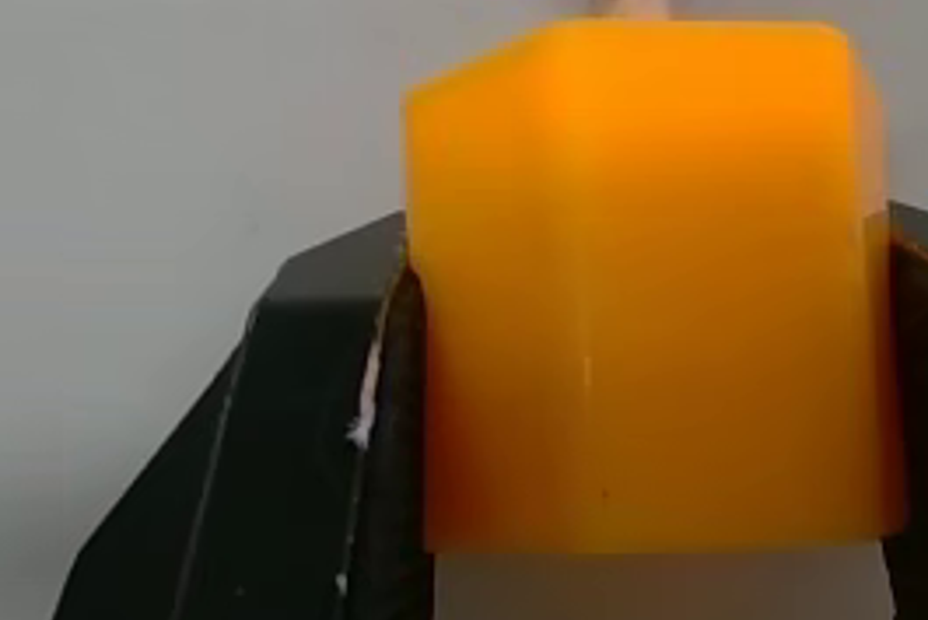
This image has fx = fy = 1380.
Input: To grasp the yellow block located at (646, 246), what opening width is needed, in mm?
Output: 27
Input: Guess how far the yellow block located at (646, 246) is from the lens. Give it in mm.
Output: 76
